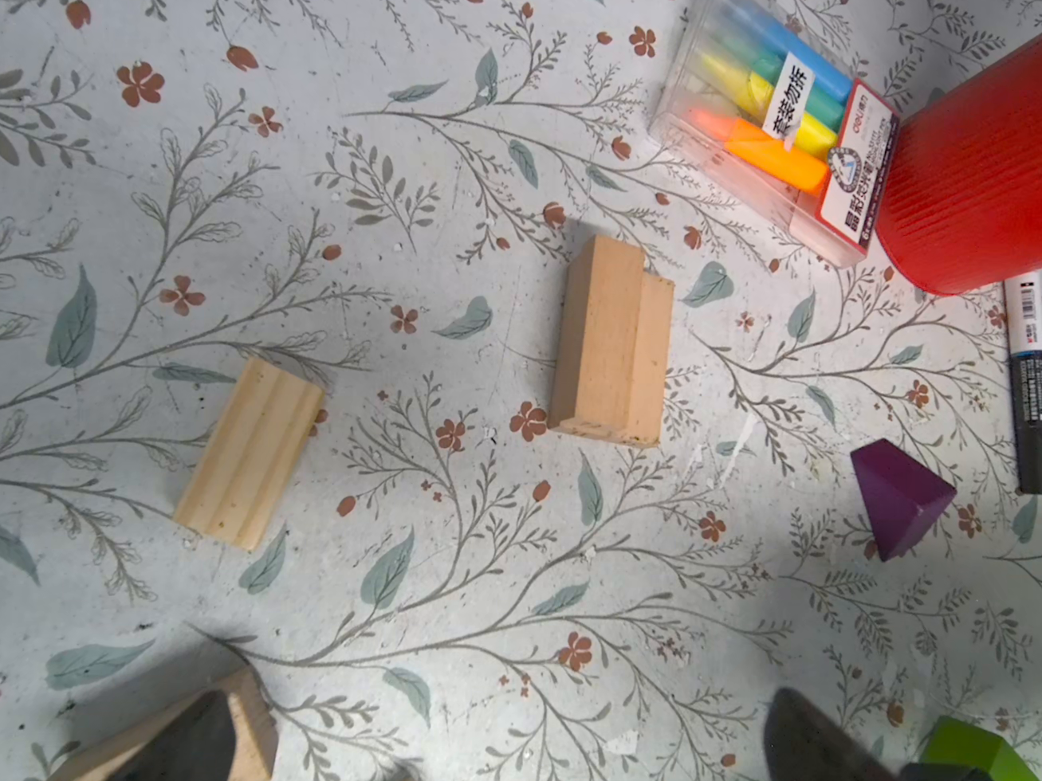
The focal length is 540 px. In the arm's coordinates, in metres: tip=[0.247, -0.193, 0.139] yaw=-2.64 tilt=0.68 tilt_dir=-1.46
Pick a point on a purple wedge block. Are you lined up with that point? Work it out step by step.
Purple wedge block: at (909, 496)
Going straight down, the gripper lands at: (397, 604)
Error right in the picture ≈ 0.249 m
Error up in the picture ≈ 0.039 m
Picture right, in the arm's axes = (cos(yaw), sin(yaw)) = (cos(-2.64), sin(-2.64)) = (-0.877, -0.481)
Picture up, in the arm's axes = (-sin(yaw), cos(yaw)) = (0.481, -0.877)
Move = error right × picture right + error up × picture up = 0.249 × (-0.877, -0.481) + 0.039 × (0.481, -0.877) = (-0.200, -0.154) m
Goal = tip + move = (0.247, -0.193) + (-0.200, -0.154) = (0.047, -0.347) m
Distance to move = √((-0.200)² + (-0.154)²) = 0.252 m
Lined up (within 0.02 m)? 0.252 ≥ 0.02, so no
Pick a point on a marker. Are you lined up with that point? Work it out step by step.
Marker: at (1026, 360)
Going straight down, the gripper lands at: (397, 604)
Error right in the picture ≈ 0.378 m
Error up in the picture ≈ 0.118 m
Picture right, in the arm's axes = (cos(yaw), sin(yaw)) = (cos(-2.64), sin(-2.64)) = (-0.877, -0.481)
Picture up, in the arm's axes = (-sin(yaw), cos(yaw)) = (0.481, -0.877)
Move = error right × picture right + error up × picture up = 0.378 × (-0.877, -0.481) + 0.118 × (0.481, -0.877) = (-0.275, -0.285) m
Goal = tip + move = (0.247, -0.193) + (-0.275, -0.285) = (-0.028, -0.478) m
Distance to move = √((-0.275)² + (-0.285)²) = 0.396 m
Lined up (within 0.02 m)? 0.396 ≥ 0.02, so no
